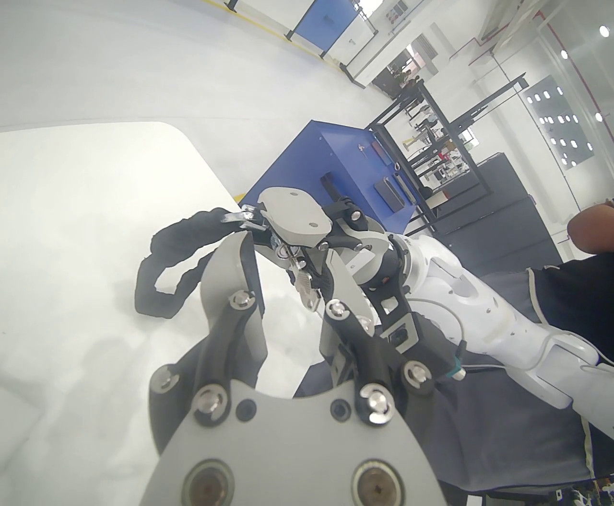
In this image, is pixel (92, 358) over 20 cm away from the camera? Yes
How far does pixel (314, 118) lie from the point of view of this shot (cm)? 291.1 cm
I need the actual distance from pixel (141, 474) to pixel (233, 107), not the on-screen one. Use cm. 216.3 cm
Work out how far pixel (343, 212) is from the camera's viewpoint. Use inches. 6.9 in
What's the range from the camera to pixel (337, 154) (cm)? 59.7 cm
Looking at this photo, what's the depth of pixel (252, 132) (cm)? 183.9 cm
